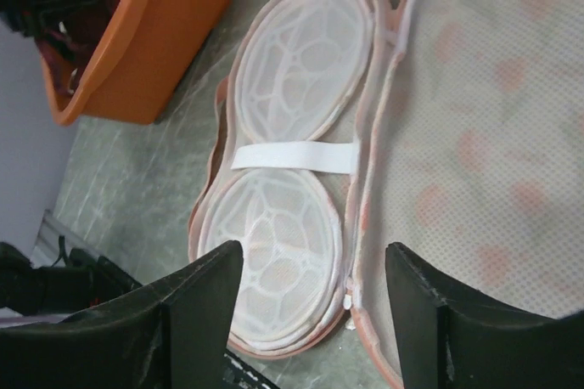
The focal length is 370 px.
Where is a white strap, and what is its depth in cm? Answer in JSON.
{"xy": [317, 156], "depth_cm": 27.9}
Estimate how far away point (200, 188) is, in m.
0.41
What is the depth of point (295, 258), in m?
0.30
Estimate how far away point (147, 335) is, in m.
0.07
